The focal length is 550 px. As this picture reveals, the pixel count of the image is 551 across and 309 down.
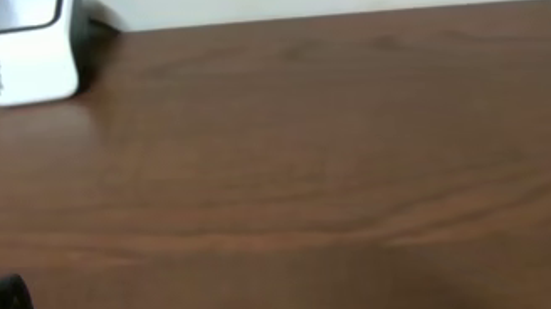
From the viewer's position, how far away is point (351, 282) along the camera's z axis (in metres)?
0.298

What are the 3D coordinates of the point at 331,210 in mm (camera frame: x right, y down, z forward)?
(36, 35, 344)

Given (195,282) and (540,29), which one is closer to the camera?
(195,282)

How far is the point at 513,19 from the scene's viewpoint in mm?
522

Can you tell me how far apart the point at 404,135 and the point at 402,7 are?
22.4cm

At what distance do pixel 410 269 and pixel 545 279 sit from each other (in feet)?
0.228

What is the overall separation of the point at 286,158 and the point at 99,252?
0.138 metres

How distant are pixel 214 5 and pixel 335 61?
0.527 feet

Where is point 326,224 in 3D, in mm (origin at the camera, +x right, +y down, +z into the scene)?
(32, 42, 335)

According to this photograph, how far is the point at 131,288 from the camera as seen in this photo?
0.315m

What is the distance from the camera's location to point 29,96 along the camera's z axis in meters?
0.489

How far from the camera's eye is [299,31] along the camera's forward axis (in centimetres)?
55.4

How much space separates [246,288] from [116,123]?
0.215m

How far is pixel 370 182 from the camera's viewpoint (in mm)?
361

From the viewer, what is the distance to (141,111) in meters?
0.467

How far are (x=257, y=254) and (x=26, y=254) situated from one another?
14.6 cm

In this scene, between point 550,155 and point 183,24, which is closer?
point 550,155

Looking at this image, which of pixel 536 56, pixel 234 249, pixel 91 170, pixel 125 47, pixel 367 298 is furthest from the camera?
pixel 125 47

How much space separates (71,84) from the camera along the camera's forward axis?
19.11 inches

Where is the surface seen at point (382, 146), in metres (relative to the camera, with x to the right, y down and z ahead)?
(0.077, -0.006, 0.389)

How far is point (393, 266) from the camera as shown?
0.992ft

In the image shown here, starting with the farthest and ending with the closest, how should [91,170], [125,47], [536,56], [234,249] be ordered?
[125,47], [536,56], [91,170], [234,249]
